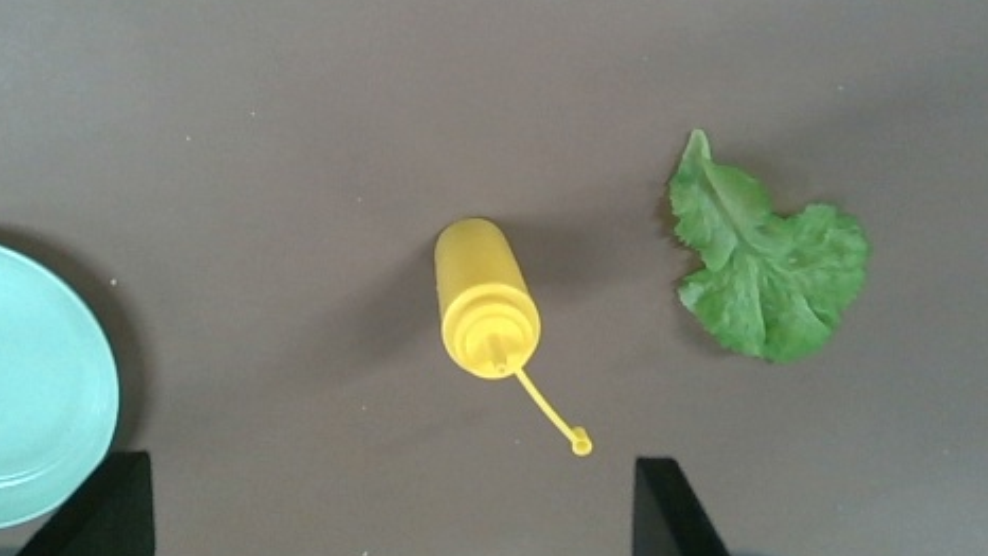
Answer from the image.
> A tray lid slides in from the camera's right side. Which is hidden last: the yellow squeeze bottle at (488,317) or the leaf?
The yellow squeeze bottle
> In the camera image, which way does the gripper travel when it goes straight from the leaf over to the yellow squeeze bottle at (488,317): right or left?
Left
